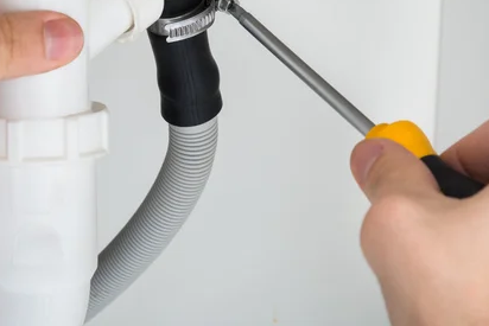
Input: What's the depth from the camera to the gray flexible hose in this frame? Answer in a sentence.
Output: That's 64.9cm.
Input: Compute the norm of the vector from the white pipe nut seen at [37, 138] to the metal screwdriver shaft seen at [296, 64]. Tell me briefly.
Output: Estimated: 17.2cm.
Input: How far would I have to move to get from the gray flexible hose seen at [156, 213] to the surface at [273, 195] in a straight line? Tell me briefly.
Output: Close to 14.3cm.
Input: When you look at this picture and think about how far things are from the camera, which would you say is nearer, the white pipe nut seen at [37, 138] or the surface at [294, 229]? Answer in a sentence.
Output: The white pipe nut seen at [37, 138] is closer.
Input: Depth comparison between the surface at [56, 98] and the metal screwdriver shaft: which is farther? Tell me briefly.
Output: Looks like the metal screwdriver shaft.
